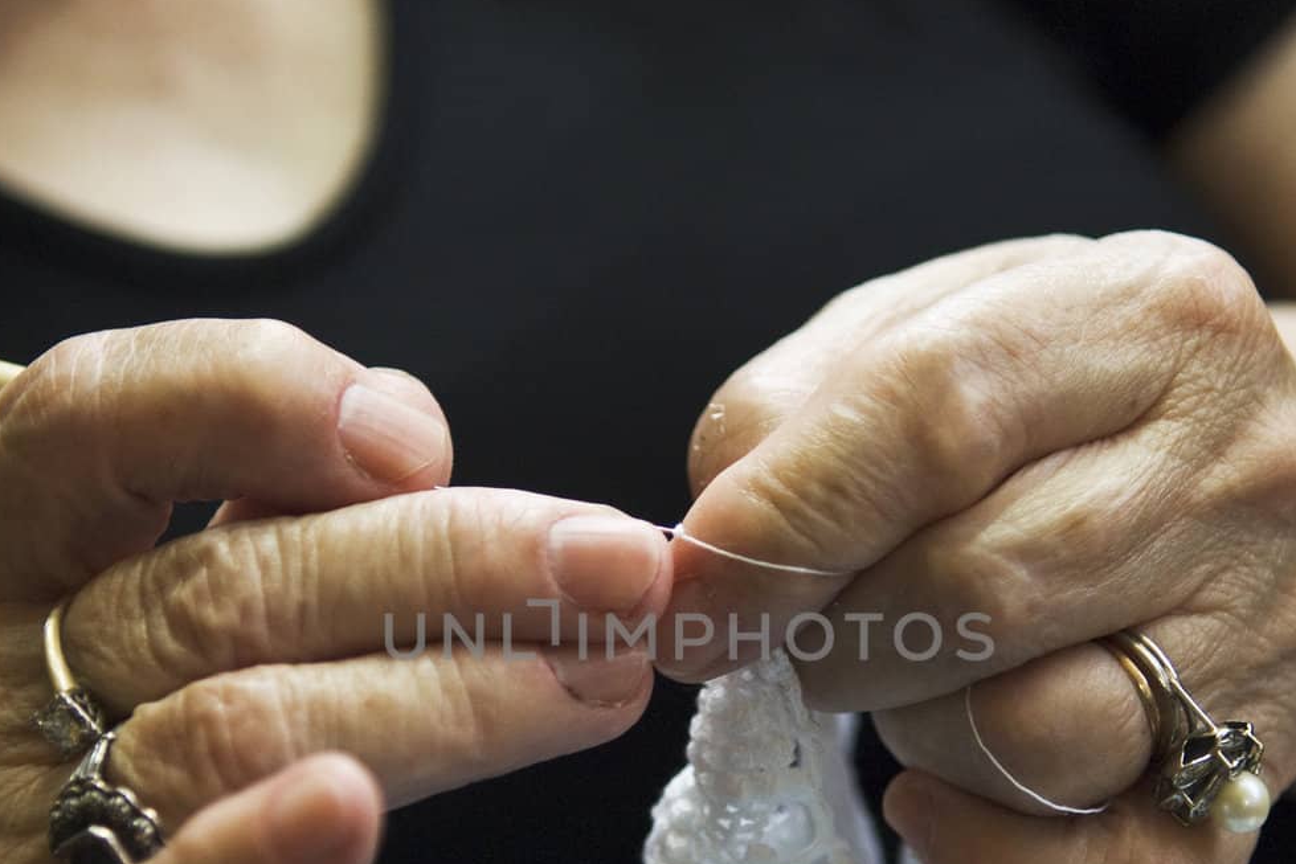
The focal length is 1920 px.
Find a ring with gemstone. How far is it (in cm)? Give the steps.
Pixel: (1193, 745)
Edge pixels: (1119, 631), (1251, 830)
Size in pixels = √((1251 − 1119)² + (830 − 631)²) = 239 px
Physical size ≈ 2.9 cm
Depth = focal length × physical size / size in pixels = 1920 × 2.9 / 239 = 23.3 cm
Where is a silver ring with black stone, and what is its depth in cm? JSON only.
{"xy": [101, 822], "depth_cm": 21.5}
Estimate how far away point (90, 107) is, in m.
0.315
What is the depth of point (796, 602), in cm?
23.2
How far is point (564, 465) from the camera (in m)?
0.319
